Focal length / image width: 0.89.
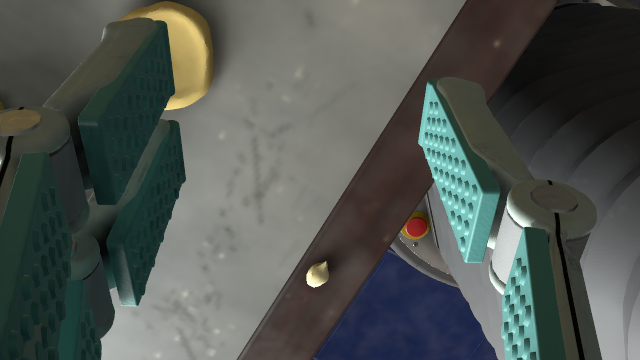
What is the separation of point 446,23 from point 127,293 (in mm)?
215

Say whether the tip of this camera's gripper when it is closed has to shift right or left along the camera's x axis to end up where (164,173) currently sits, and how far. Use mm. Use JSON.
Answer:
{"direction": "left", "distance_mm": 31}

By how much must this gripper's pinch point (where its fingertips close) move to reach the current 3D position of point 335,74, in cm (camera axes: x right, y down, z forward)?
(1.2, -4.3, 15.1)

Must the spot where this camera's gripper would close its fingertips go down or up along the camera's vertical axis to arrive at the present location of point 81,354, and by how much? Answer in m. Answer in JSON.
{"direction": "down", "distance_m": 0.036}

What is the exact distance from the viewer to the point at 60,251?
0.272 ft

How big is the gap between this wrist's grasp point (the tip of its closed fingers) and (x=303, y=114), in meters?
0.159

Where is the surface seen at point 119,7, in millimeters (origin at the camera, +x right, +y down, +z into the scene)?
(-93, -80, 267)

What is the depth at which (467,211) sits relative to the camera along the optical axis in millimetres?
109

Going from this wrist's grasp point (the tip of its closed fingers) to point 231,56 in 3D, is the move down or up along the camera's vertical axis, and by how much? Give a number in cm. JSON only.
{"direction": "up", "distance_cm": 5.1}

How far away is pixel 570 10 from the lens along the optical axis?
75.3 cm

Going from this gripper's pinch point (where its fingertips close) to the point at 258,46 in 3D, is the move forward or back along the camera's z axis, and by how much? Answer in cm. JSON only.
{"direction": "forward", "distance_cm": 14.5}

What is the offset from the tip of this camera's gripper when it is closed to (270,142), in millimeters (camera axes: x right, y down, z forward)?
(-21, -10, 161)

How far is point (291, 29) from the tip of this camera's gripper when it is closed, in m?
0.156

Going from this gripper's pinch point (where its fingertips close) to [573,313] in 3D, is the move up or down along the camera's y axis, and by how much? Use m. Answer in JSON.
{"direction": "down", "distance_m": 0.027}

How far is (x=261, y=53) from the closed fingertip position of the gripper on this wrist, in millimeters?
157

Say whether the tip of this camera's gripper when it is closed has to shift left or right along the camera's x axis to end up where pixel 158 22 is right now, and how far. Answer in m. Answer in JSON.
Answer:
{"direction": "left", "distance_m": 0.032}

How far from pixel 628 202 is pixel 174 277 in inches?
9.91

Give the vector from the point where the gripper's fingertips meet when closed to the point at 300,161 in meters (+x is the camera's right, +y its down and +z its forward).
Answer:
(-0.006, -0.001, 0.166)

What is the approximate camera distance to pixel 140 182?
12.3 centimetres

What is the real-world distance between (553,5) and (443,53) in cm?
5.7
